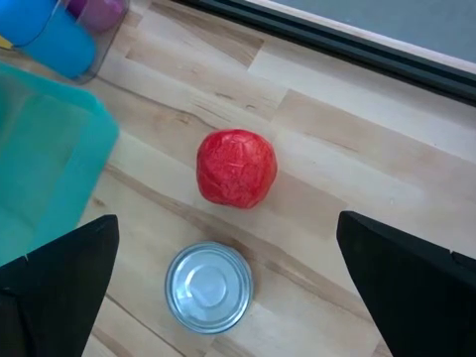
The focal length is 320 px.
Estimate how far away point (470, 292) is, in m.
0.060
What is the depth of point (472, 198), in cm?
29.3
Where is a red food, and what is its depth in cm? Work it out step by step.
Position in the image: (235, 168)
Endpoints: (196, 160), (276, 176)
Size in the image = √((276 − 196)² + (176 − 160)²) = 82 px
Physical size ≈ 7.5 cm
Distance = focal length × physical size ÷ size in the image = 320 × 7.5 ÷ 82 = 29.3 cm
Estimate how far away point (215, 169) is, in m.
0.285
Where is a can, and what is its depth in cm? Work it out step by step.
Position in the image: (207, 288)
Endpoints: (208, 241), (208, 333)
Size in the image = 333 − 241 = 92 px
Physical size ≈ 8.4 cm
Distance = focal length × physical size ÷ size in the image = 320 × 8.4 ÷ 92 = 29.2 cm
